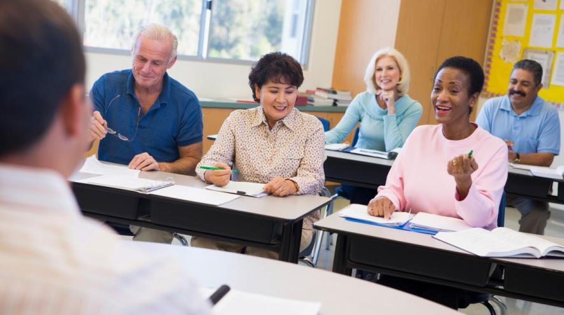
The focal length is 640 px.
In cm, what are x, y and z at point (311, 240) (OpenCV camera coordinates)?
(13, 36, 275)

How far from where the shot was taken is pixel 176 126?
3.13m

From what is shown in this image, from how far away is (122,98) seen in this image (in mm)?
3086

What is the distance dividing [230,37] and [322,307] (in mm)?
4699

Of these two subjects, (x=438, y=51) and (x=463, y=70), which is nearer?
(x=463, y=70)

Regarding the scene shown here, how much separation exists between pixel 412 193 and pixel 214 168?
0.83 meters

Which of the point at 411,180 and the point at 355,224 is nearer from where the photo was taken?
the point at 355,224

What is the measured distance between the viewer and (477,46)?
6891mm

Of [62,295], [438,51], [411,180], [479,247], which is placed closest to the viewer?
[62,295]

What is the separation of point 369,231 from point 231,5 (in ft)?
13.3

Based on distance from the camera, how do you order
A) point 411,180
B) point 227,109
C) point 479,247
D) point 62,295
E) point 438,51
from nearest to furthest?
point 62,295 → point 479,247 → point 411,180 → point 227,109 → point 438,51

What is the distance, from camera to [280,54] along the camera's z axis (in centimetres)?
295

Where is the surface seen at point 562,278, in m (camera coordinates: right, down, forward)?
(0.87, 0.37, 1.98)

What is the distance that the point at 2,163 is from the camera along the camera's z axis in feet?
2.02

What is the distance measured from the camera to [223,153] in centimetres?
288

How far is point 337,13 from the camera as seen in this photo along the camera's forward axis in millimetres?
6570

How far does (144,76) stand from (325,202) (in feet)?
3.65

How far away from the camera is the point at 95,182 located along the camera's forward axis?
2.48 metres

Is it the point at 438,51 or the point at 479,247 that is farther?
the point at 438,51

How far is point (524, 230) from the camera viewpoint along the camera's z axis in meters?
4.23

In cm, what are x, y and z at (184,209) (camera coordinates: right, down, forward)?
(-37, 19, 241)

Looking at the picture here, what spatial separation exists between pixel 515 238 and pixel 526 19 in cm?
499

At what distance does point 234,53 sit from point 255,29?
1.17 ft
